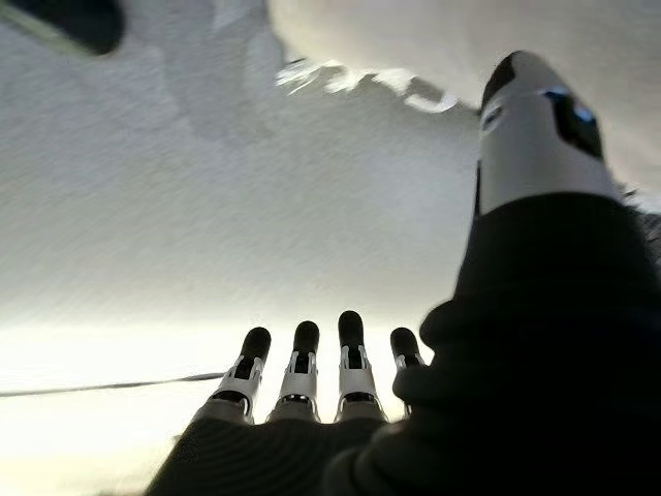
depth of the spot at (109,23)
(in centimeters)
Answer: I'd estimate 24.8 centimeters.
